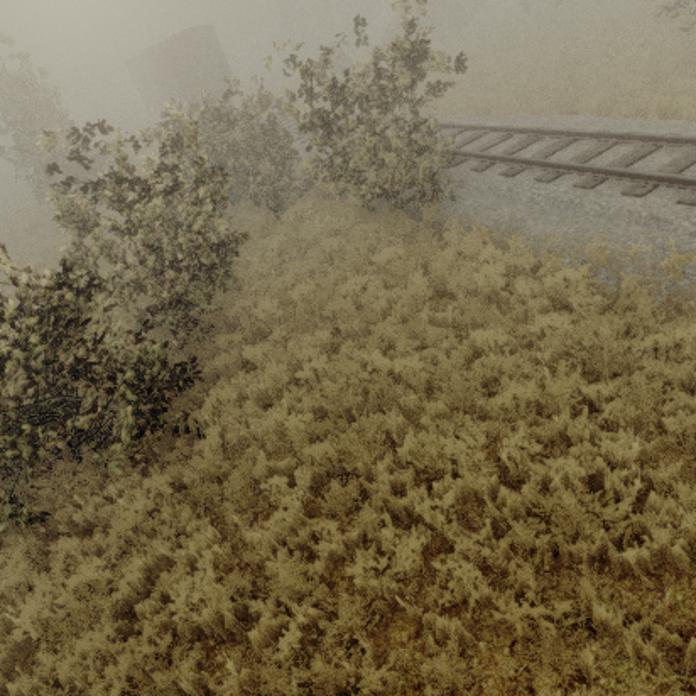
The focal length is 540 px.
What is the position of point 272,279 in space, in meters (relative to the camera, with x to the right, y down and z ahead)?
(-1.68, -1.55, 12.30)

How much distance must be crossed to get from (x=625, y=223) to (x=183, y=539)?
26.9 feet

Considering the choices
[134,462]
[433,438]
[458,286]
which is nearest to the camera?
[433,438]

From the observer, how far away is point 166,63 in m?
31.9

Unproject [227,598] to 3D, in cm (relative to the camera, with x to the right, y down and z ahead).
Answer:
(-126, 263, 572)

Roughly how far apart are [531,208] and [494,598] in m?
7.70

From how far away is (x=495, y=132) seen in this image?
14.1m

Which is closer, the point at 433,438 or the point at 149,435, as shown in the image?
the point at 433,438

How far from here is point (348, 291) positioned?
1039cm

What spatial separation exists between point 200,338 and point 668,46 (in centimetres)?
1680

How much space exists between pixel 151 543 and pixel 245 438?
6.48 feet

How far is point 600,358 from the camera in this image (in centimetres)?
686

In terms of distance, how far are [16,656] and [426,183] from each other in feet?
34.2

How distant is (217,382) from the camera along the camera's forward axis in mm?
9582

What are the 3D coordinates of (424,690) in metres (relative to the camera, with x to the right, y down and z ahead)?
(0.65, 2.89, 4.55)

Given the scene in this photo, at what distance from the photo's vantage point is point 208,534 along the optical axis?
6.28 metres

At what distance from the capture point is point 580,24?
23.3 metres

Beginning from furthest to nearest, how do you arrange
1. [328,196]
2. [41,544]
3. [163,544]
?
[328,196] → [41,544] → [163,544]

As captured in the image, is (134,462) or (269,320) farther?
(269,320)

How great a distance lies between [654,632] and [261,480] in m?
4.62

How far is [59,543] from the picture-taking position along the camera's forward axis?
23.3 feet

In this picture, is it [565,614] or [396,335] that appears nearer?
[565,614]

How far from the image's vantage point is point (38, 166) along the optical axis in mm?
24192
